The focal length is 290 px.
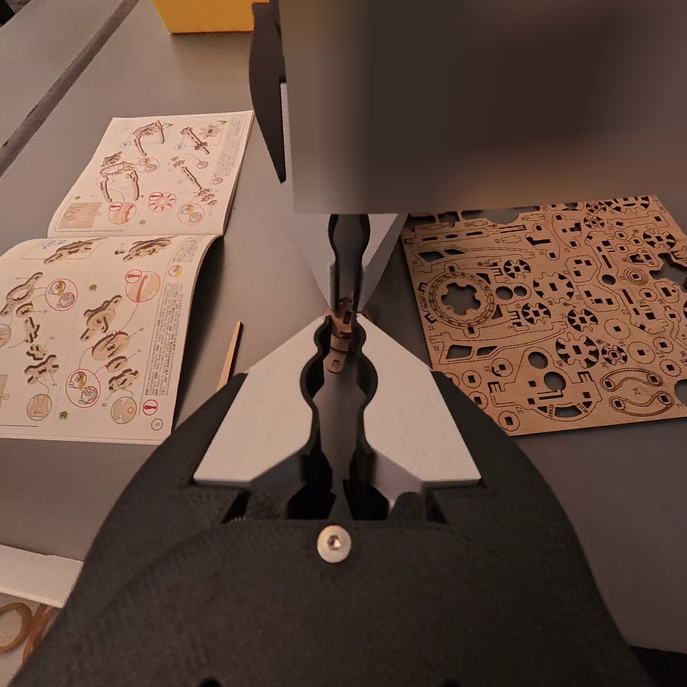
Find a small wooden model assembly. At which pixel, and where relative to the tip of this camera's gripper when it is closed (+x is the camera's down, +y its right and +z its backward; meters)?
(339,338), offset (0.012, -0.002, -0.004)

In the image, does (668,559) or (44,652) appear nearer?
(44,652)

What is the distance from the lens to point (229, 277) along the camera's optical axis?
0.663 ft

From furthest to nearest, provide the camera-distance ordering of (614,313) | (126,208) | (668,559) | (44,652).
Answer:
(126,208) → (614,313) → (668,559) → (44,652)

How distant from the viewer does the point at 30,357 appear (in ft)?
0.572

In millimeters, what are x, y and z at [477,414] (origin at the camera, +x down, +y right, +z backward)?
(20, 37, -80)

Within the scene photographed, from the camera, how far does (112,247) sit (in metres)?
0.199

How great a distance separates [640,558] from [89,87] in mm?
586

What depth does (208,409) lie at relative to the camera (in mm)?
82

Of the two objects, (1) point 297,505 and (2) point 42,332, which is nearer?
(1) point 297,505

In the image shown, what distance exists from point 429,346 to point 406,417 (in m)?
0.098

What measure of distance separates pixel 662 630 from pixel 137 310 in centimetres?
29.7

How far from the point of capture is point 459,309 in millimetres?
181

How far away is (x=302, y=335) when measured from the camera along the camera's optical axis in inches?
4.55

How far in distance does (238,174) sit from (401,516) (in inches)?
10.91

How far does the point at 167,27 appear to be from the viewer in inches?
13.61

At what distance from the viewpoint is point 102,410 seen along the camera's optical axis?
6.48 inches

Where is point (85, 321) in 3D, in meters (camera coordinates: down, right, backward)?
(-0.014, -0.159, -0.178)

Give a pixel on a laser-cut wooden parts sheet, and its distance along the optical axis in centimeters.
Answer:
[557,316], 17.3 centimeters

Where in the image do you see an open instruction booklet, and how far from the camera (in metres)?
(111, 297), 0.181 metres
